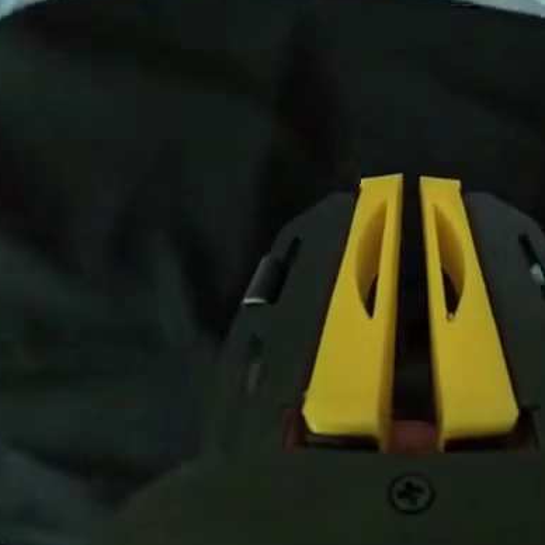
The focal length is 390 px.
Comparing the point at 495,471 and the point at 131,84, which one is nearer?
the point at 495,471

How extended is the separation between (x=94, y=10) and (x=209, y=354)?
300 millimetres

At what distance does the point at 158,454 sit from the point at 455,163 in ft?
1.12

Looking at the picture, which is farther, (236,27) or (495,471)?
(236,27)

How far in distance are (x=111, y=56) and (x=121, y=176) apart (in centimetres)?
10.3

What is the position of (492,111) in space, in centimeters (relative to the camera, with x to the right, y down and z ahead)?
(21.5, -16.1, 32.8)

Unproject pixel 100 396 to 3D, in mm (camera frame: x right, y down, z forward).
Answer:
(-128, 90, 279)

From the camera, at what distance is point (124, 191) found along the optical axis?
0.29 metres

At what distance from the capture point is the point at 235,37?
31.0cm

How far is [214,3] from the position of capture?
12.22 inches

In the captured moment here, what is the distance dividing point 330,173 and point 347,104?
6.8 cm

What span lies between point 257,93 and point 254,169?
6.6 cm

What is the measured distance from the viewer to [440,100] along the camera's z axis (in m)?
0.32

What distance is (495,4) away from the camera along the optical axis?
0.36m

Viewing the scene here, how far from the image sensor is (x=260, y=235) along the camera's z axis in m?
0.30

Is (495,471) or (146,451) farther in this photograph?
(146,451)

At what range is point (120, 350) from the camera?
28.3cm

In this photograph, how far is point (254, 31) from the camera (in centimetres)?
31.3

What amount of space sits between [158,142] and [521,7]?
48.0 cm

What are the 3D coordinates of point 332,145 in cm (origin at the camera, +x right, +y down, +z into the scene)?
(4.6, -10.4, 31.2)

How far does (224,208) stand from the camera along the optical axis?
29.8 centimetres
